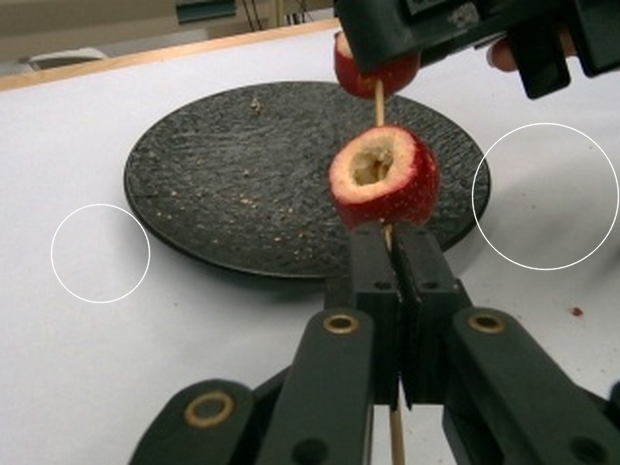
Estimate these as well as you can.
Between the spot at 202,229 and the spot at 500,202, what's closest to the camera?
spot at 202,229

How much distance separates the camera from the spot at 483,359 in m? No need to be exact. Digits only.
0.06

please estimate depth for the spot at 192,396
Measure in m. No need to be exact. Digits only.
0.06

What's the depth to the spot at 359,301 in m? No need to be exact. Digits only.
0.08

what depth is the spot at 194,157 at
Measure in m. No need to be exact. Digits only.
0.26

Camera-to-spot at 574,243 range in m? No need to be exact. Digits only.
0.23

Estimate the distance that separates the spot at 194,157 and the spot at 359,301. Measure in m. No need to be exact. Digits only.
0.21

